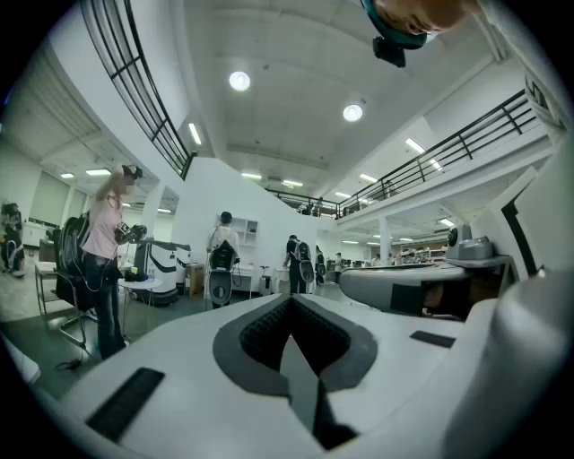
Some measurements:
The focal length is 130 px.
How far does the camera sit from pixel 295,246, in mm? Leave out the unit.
2333
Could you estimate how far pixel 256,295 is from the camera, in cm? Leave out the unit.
254.0
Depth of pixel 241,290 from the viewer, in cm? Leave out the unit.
246.8
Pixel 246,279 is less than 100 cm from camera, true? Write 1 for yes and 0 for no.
0
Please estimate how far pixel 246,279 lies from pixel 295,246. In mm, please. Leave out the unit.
1193
